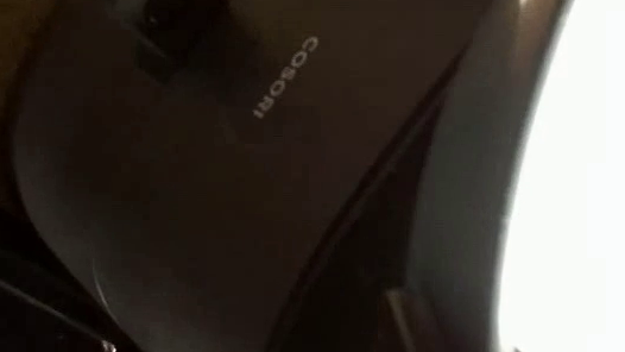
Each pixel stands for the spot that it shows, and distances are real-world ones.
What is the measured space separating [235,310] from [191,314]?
29mm

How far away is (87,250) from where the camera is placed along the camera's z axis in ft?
1.257

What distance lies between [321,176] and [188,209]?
62 millimetres

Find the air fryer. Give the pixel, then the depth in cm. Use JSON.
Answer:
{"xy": [188, 171], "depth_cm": 32.6}

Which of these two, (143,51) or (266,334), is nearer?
(266,334)

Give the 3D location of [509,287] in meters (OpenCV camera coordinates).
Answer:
(0.031, 0.017, 0.135)

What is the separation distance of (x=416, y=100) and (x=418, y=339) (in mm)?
144

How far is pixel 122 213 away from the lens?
0.349m

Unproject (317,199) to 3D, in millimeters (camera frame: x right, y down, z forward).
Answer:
(2, 8, 277)

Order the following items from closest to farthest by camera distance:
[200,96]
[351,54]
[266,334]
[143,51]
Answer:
[266,334]
[351,54]
[200,96]
[143,51]

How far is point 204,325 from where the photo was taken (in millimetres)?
300

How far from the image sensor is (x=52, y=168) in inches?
16.03

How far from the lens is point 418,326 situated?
0.147 m

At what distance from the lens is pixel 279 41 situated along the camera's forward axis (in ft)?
1.078

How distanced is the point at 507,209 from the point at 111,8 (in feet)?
0.801

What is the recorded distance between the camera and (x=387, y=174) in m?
0.267

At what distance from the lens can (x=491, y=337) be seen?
13.6cm

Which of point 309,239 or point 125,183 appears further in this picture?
point 125,183
